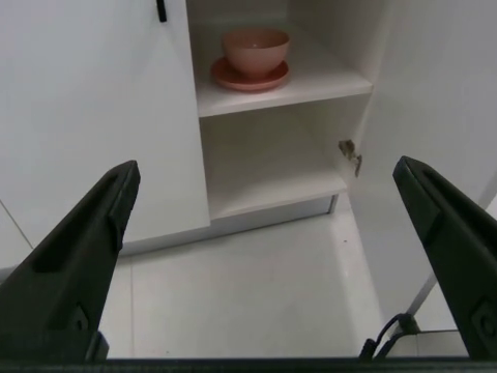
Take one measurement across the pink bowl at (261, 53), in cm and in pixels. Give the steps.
Actual span ≈ 12.3 cm
Edge pixels: (225, 53), (286, 53)
Span in the image = 286 − 225 = 61 px
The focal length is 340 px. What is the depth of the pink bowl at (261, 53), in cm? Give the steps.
Depth = focal length × actual span ÷ span in the image = 340 × 12.3 ÷ 61 = 68.6 cm
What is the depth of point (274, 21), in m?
1.004
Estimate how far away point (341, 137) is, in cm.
84.3
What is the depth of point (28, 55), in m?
0.481
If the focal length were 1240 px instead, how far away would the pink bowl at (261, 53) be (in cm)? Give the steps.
Depth = focal length × actual span ÷ span in the image = 1240 × 12.3 ÷ 61 = 250.0 cm
